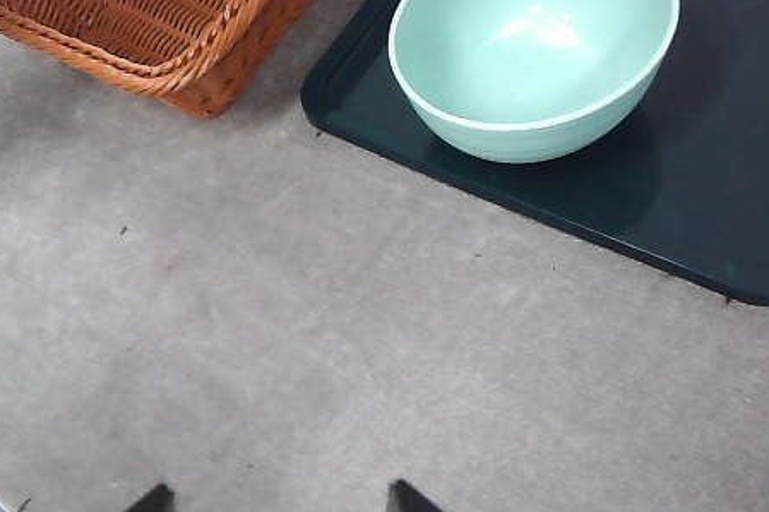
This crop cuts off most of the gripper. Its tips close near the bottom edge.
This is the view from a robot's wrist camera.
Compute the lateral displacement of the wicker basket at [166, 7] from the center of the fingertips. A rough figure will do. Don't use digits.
left by seventy-one millimetres

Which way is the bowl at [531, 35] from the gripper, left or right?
right

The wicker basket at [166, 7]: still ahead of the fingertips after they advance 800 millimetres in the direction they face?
nope

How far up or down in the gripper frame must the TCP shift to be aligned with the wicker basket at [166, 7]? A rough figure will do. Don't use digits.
up by eighty-one millimetres

